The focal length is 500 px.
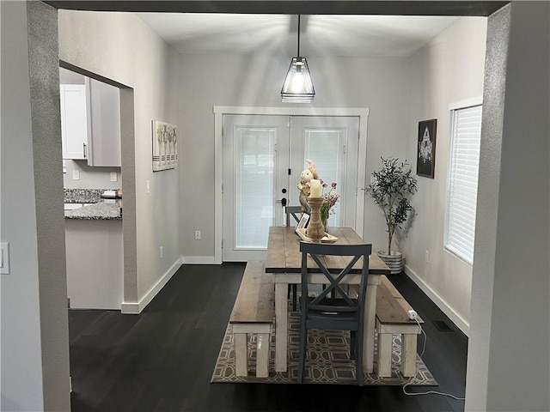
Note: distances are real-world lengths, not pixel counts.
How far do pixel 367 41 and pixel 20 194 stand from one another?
4.17 metres

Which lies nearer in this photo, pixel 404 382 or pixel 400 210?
pixel 404 382

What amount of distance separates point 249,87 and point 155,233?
218 centimetres

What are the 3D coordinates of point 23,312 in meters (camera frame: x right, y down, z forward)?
(-1.02, 0.43, 2.04)

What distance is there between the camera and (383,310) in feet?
11.4

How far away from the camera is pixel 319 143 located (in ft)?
20.4

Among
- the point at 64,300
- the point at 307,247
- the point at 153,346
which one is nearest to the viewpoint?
the point at 64,300

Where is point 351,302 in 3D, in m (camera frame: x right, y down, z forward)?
(0.50, 0.63, 3.27)

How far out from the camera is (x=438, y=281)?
4891 mm

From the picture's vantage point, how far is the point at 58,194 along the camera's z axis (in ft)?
7.11

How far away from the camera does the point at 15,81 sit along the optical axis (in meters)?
1.92

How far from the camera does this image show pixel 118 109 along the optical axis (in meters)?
4.82

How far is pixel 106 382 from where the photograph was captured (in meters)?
3.26

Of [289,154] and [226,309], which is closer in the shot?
[226,309]

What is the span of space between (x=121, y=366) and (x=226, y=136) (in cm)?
340

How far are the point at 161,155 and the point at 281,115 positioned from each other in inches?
66.7

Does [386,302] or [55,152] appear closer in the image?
[55,152]

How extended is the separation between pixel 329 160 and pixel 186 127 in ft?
5.96

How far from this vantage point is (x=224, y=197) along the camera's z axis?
632 cm

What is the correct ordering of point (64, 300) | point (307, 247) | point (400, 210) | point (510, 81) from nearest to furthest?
1. point (510, 81)
2. point (64, 300)
3. point (307, 247)
4. point (400, 210)

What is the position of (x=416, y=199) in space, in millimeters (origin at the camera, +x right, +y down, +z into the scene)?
(1612, -73, 5719)

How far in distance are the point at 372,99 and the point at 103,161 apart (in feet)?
10.6

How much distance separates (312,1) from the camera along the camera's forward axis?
1.85 m
